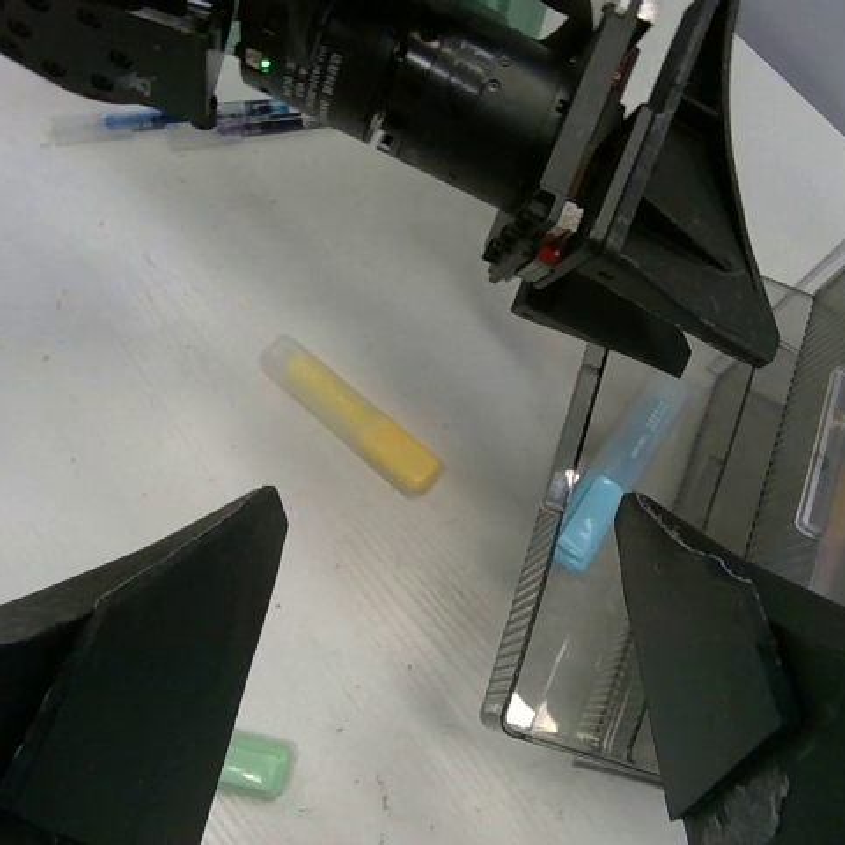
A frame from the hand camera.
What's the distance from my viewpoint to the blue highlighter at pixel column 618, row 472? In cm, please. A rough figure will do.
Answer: Around 34 centimeters.
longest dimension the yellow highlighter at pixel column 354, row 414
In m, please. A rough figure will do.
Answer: Around 0.12 meters.
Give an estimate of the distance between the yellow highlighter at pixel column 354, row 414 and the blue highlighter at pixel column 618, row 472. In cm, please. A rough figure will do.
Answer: Around 14 centimeters.
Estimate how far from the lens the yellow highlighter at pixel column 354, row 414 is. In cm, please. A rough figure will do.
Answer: Around 37 centimeters.
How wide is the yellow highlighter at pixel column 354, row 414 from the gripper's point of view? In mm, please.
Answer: Around 26 millimeters.
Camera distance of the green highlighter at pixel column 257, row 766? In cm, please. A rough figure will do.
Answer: Around 31 centimeters.
